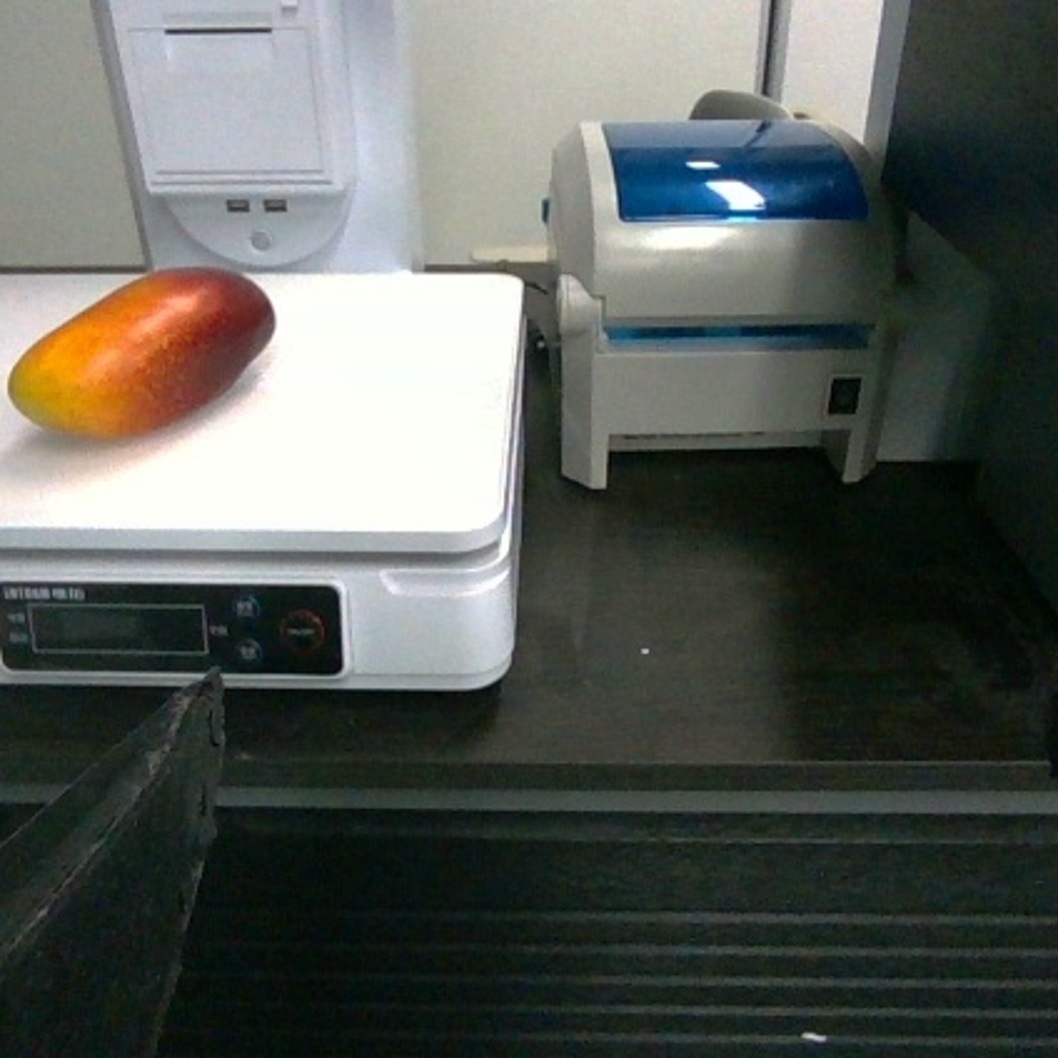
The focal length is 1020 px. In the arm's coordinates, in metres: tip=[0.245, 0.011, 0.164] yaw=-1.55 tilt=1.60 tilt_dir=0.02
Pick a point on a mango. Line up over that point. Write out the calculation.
Mango: pixel (165, 345)
Going straight down, the gripper lands: below the picture
Offset right in the picture ≈ -0.159 m
Offset up in the picture ≈ 0.304 m
Picture right, in the arm's axes = (cos(yaw), sin(yaw)) = (cos(-1.55), sin(-1.55)) = (0.021, -1.000)
Picture up, in the arm's axes = (-sin(yaw), cos(yaw)) = (1.000, 0.021)
Move = offset right · picture right + offset up · picture up = -0.159 · (0.021, -1.000) + 0.304 · (1.000, 0.021) = (0.301, 0.165) m
New position = tip + move = (0.245, 0.011) + (0.301, 0.165) = (0.546, 0.176) m
Distance to move = √(0.301² + 0.165²) = 0.343 m
Lined up before the move (within 0.02 m)? 0.343 ≥ 0.02, so no
